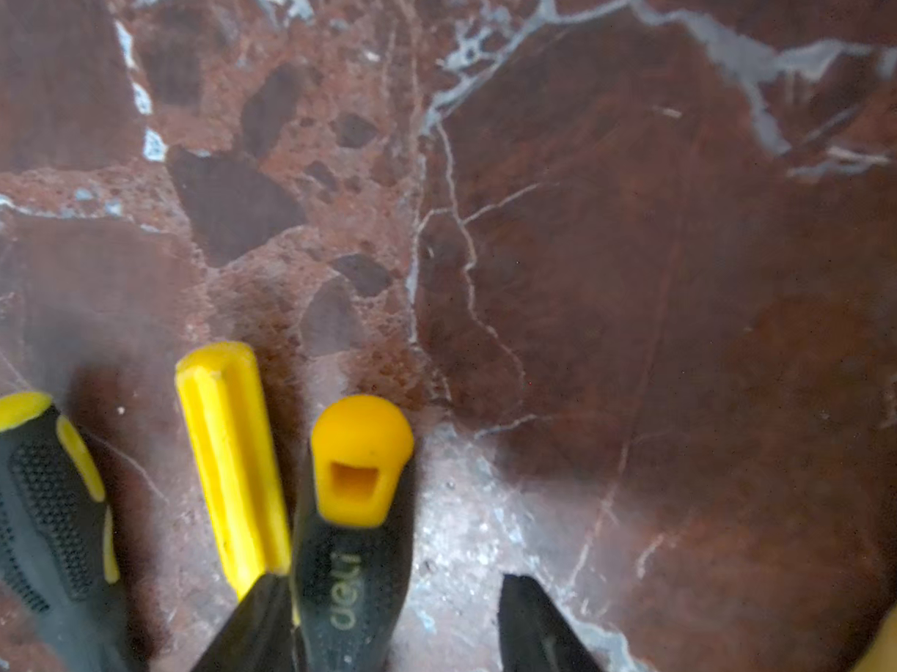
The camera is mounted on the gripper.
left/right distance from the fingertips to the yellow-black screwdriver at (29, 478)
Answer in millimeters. 79 left
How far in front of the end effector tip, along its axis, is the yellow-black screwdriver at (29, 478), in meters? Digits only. 0.017
